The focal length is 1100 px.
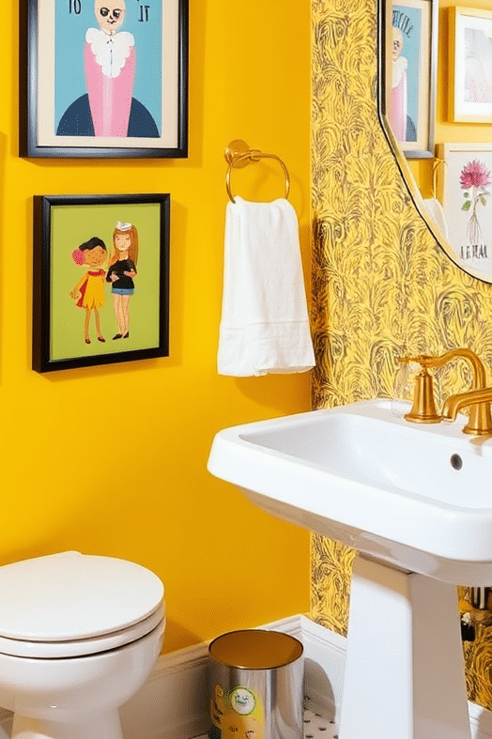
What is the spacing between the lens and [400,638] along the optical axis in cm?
198

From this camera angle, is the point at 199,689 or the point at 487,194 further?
the point at 199,689

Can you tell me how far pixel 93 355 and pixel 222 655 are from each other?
732 mm

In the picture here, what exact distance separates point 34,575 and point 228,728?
59 cm

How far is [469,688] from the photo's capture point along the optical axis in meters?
2.41

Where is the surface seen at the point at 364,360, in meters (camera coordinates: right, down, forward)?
(0.28, -0.02, 2.62)

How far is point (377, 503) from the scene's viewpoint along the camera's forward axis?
1749mm

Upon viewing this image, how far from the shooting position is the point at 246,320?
250 cm

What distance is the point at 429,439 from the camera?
2160 mm

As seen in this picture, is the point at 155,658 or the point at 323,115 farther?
the point at 323,115

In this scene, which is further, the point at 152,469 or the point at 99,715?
the point at 152,469

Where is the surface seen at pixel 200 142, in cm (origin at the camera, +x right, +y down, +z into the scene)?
(-11, -52, 251)

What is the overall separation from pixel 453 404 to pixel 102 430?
79 centimetres

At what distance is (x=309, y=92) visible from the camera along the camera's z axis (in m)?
2.70

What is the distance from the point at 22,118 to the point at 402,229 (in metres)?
0.87

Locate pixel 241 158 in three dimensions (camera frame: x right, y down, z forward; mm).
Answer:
(-10, -498, 2567)

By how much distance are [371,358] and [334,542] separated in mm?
502

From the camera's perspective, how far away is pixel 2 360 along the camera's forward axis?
2270mm

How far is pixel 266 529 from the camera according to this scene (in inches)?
109

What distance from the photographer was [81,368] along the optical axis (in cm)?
239

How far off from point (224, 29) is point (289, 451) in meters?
1.00
